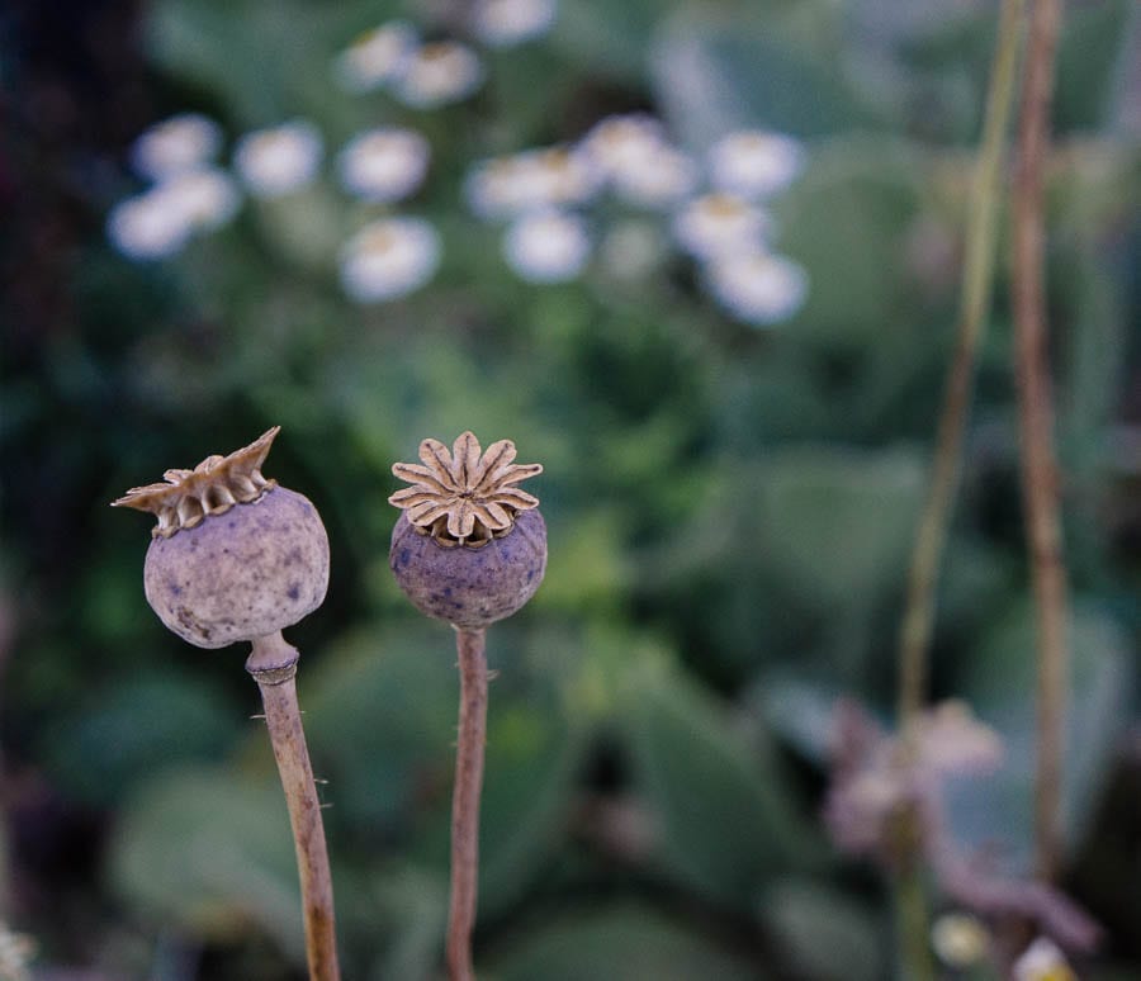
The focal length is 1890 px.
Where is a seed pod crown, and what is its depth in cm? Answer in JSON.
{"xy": [204, 488], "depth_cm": 32.1}
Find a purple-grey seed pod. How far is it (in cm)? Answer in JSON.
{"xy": [232, 550], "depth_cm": 32.0}
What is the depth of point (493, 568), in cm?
33.0
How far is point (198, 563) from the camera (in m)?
0.319
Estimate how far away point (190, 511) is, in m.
0.322
